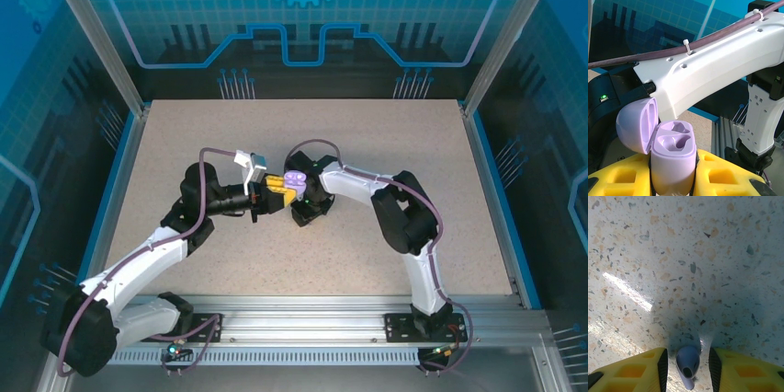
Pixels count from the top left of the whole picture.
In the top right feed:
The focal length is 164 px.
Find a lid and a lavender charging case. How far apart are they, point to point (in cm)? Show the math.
Lid: at (634, 126), depth ~ 7.2 cm
Lavender charging case: at (672, 163), depth ~ 6.4 cm
Difference across the image ~ 2.2 cm
Depth difference = 7.2 - 6.4 = 0.8 cm
Distance = sqrt(difference across the image**2 + depth difference**2) = sqrt(2.2**2 + 0.8**2) = 2.3 cm
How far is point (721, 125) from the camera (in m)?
0.703
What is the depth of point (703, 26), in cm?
63.4
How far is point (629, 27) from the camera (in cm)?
70.4
